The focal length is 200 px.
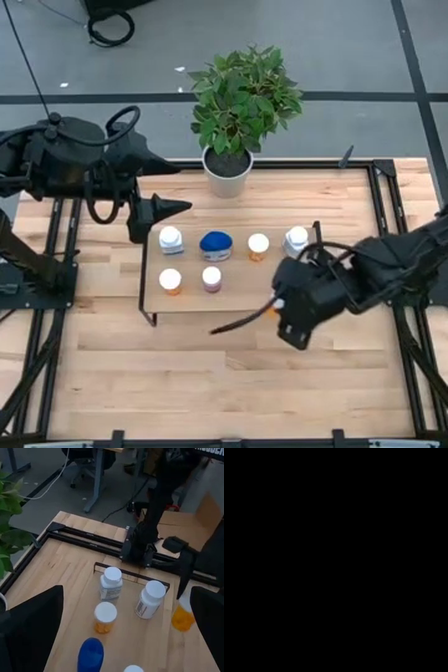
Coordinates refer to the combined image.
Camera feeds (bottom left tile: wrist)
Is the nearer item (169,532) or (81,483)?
(169,532)

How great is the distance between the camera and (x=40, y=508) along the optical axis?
249.2 cm

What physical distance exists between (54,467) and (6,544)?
135.39 inches

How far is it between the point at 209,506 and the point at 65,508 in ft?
5.53

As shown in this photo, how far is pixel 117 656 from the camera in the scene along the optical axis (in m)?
0.41

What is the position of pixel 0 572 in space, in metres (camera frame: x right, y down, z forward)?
(-0.131, 0.015, 0.235)

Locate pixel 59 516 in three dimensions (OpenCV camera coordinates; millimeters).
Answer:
(-243, -200, 932)

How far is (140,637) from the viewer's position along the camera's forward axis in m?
0.44

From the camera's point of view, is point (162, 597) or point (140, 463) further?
point (140, 463)

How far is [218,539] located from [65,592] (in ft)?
1.65

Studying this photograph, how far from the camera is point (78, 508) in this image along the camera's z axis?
2.62 metres

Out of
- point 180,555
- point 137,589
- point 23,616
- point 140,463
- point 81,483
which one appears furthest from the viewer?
point 81,483

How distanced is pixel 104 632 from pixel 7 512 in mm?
301

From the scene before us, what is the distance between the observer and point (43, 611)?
0.08m

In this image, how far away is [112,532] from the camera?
0.91m

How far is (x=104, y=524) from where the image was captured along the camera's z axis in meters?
0.94

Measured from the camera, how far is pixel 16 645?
6.2 cm

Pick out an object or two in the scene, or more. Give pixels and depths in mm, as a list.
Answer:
- orange bottle [104, 617]: 393 mm
- blue bottle [91, 655]: 318 mm
